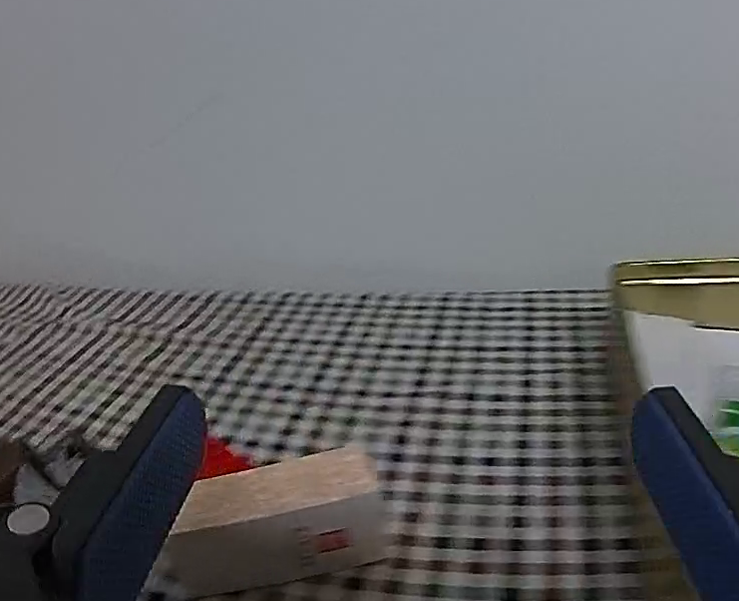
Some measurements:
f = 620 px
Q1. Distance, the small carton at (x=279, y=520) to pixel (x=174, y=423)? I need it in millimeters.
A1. 114

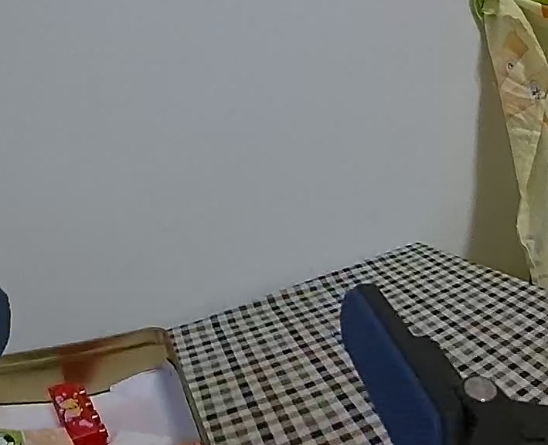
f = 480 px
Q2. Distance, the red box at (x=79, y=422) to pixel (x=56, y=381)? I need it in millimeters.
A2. 76

